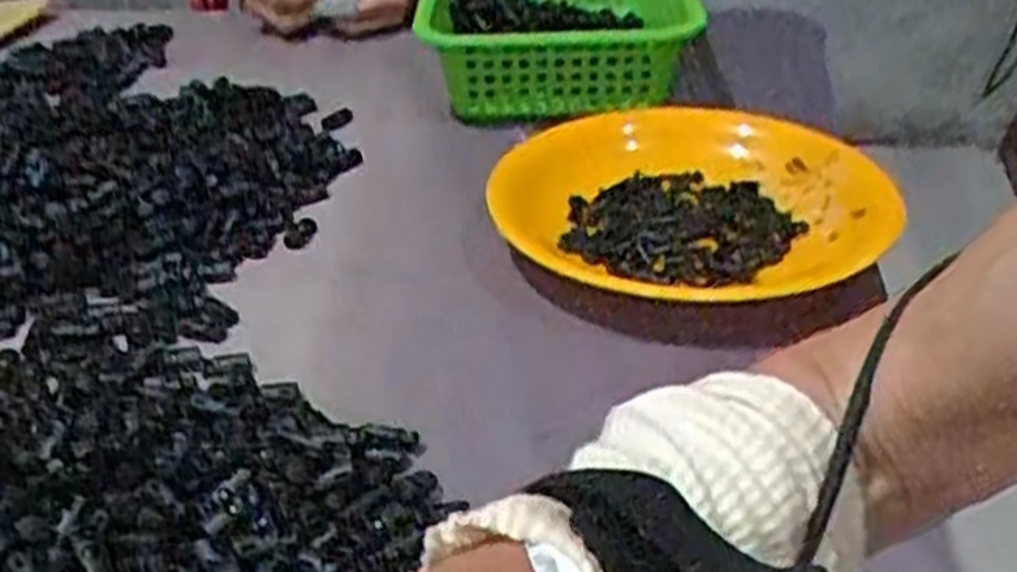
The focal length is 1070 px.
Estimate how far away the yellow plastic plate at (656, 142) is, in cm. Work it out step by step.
Endpoints: (485, 203), (904, 203)
Physical span ≈ 26.7 cm
Span in pixels = 904 - 485 = 419 px
Depth = focal length × physical span / span in pixels = 1070 × 26.7 / 419 = 68.2 cm
